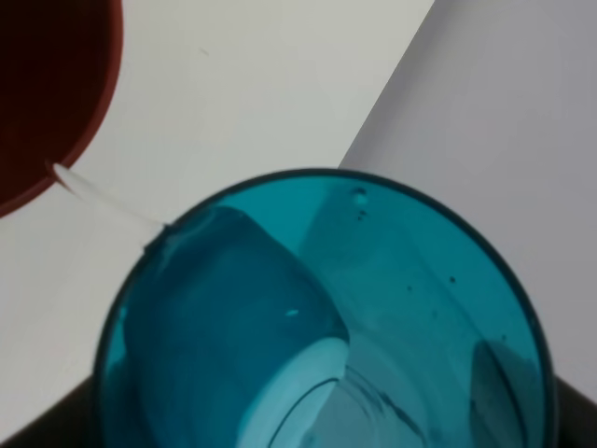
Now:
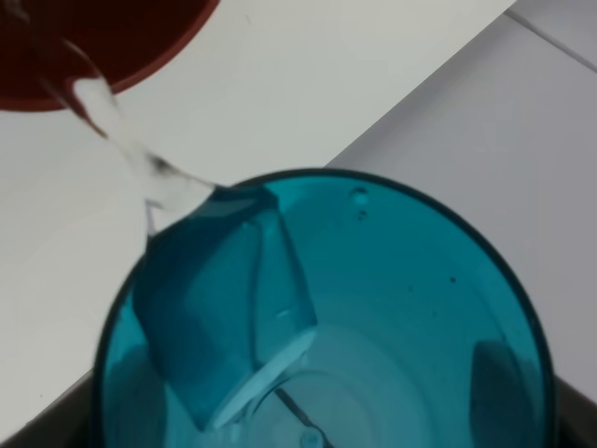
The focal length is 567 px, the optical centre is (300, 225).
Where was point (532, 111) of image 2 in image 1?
[537, 22]
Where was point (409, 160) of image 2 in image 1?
[428, 117]
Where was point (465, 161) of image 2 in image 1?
[485, 98]
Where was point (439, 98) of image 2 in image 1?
[437, 45]
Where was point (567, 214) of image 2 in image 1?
out of view
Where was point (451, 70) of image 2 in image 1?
[440, 13]
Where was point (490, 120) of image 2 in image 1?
[496, 48]
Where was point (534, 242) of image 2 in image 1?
[584, 152]
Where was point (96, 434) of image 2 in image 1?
on the gripper
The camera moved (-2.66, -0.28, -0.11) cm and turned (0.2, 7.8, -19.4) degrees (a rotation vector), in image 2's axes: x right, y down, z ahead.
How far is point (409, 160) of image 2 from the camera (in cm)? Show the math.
Match in image 1: (428, 117)
Lens distortion: small
Corrected for the turn = (428, 117) rotated by (-0.2, -7.8, 19.4) degrees = (377, 156)
Parallax in x = 377 − 409 = -32 px
Pixels from centre = 377 − 300 = 77 px
Depth = (focal length × move right − pixels from centre × move ahead) ÷ parallax = (567 × (-2.66) − 77 × (-0.11)) ÷ (-32) = (-1508.22 − (-8.47)) ÷ (-32) = -1499.75 ÷ (-32) = 46.9 cm
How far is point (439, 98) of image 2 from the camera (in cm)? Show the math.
Match in image 1: (437, 45)
Lens distortion: small
Corrected for the turn = (437, 45) rotated by (-0.2, -7.8, 19.4) degrees = (408, 94)
Parallax in x = 408 − 439 = -31 px
Pixels from centre = 408 − 300 = 108 px
Depth = (focal length × move right − pixels from centre × move ahead) ÷ parallax = (567 × (-2.66) − 108 × (-0.11)) ÷ (-31) = (-1508.22 − (-11.88)) ÷ (-31) = -1496.34 ÷ (-31) = 48.3 cm
